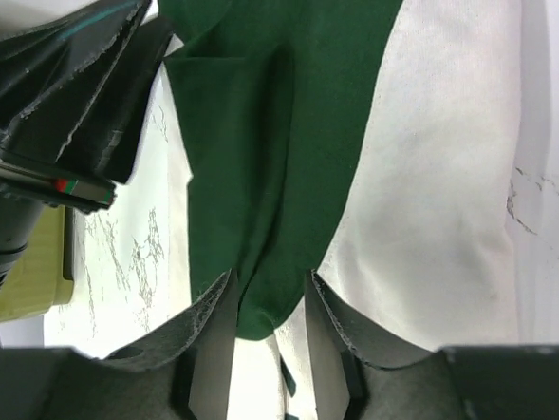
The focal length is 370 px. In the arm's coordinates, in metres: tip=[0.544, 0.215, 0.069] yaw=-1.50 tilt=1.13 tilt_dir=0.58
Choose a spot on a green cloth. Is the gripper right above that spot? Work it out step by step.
Green cloth: at (273, 76)
Going straight down, the gripper lands at: (343, 273)
Gap right in the image ≈ -0.035 m
Gap up in the image ≈ 0.108 m
Image right, in the arm's axes = (cos(yaw), sin(yaw)) = (cos(-1.50), sin(-1.50)) = (0.071, -0.997)
Image up, in the arm's axes = (-sin(yaw), cos(yaw)) = (0.997, 0.071)
Move = gap right × image right + gap up × image up = -0.035 × (0.071, -0.997) + 0.108 × (0.997, 0.071) = (0.105, 0.043) m
Goal = tip + move = (0.544, 0.215) + (0.105, 0.043) = (0.649, 0.258) m
Length of the move = √(0.105² + 0.043²) = 0.113 m
Lined up (within 0.02 m)? 0.113 ≥ 0.02, so no
